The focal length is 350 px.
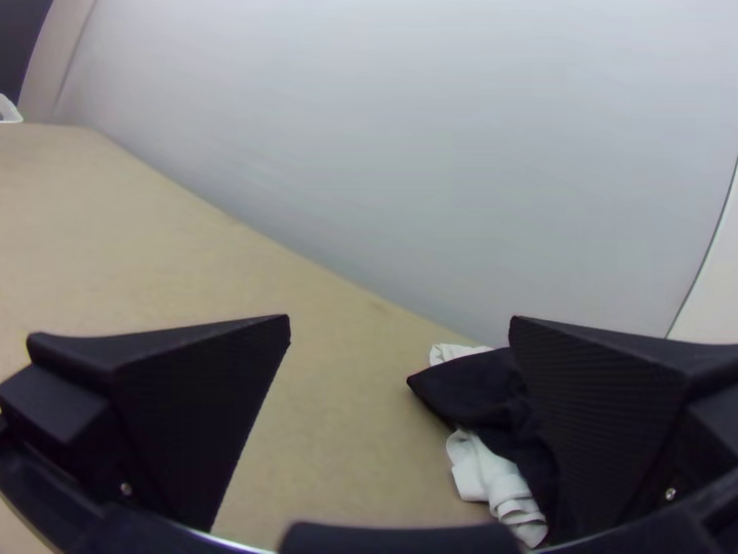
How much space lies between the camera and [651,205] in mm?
502

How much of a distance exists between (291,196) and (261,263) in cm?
18.2

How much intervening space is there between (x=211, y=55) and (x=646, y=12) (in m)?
0.94

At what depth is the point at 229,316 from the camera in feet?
1.14

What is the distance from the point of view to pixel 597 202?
52.7 cm

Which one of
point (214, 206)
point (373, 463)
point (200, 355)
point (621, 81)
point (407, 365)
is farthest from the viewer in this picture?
point (214, 206)

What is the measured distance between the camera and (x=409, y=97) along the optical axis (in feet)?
1.79

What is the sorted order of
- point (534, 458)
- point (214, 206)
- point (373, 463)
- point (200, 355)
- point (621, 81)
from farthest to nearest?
1. point (214, 206)
2. point (621, 81)
3. point (373, 463)
4. point (534, 458)
5. point (200, 355)

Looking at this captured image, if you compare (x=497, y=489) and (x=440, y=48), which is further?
(x=440, y=48)

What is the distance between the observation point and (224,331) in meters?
0.08

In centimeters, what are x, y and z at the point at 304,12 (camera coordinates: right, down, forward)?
(-14.0, -50.6, 53.7)

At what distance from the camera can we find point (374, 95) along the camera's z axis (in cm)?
55.7

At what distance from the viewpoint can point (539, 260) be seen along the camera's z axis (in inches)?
22.59

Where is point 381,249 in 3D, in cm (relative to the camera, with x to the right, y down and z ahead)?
(2.3, -4.8, 62.1)

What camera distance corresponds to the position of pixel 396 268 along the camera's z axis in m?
0.62

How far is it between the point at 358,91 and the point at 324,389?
494mm

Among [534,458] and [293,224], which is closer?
[534,458]

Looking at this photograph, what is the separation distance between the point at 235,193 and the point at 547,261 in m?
0.61

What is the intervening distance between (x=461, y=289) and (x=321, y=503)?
18.77 inches

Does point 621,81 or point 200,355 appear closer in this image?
point 200,355

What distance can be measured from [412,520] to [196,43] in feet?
2.93

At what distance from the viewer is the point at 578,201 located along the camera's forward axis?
534mm

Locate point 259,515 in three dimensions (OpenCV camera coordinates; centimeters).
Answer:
(-6.9, 14.6, 17.1)
